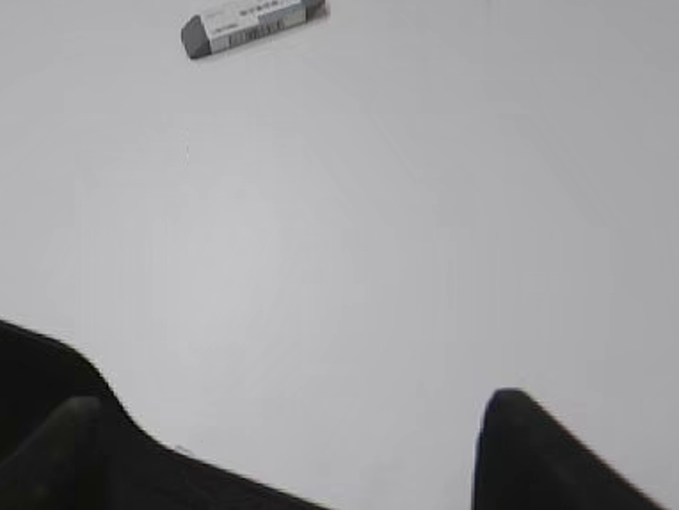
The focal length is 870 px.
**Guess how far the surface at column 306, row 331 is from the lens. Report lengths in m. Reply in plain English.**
0.33 m or so.

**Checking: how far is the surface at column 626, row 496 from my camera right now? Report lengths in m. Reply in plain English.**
Estimated at 0.09 m.

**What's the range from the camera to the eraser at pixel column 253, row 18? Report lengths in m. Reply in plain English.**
0.38 m.

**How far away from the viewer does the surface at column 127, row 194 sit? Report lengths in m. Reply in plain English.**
That's 0.36 m.

